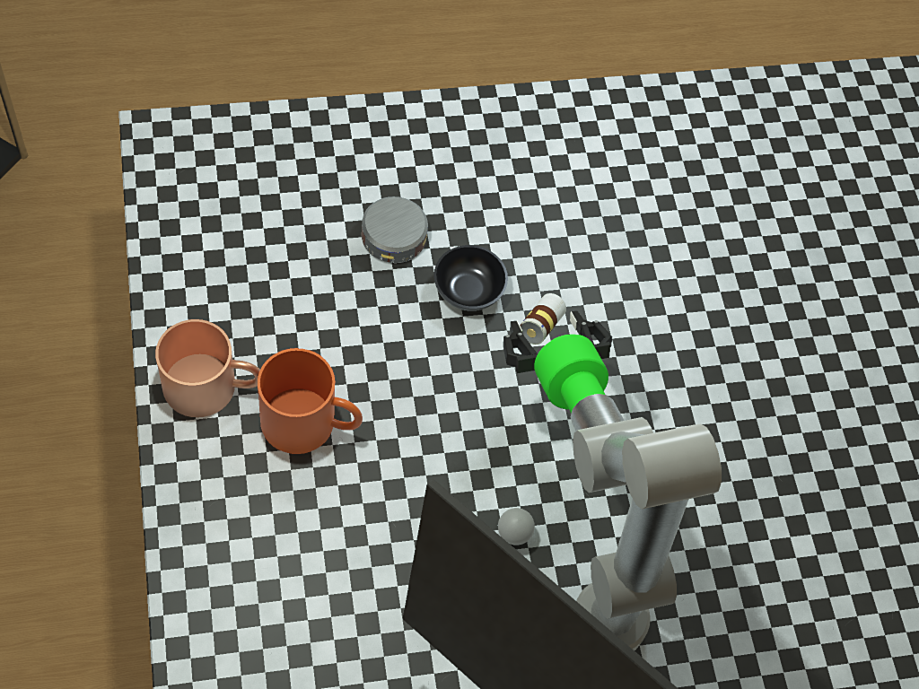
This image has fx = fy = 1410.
The distance of the battery at (x=543, y=318) from the mug at (x=300, y=394) is about 0.32 m.
In camera coordinates, pixel (x=538, y=600) has a depth of 1.16 m.
The z-distance from the camera to the mug at (x=300, y=394) is 1.71 m.
The distance between the camera and pixel (x=786, y=403) comes out to 1.77 m.
The bowl at (x=470, y=277) is at a depth of 1.81 m.
The estimated distance from the bowl at (x=470, y=277) to the can at (x=394, y=230) is 0.12 m.
Out of the battery at (x=543, y=318) and pixel (x=726, y=50), the one further from the camera is pixel (x=726, y=50).
The can at (x=394, y=230) sits 1.80 m from the camera.
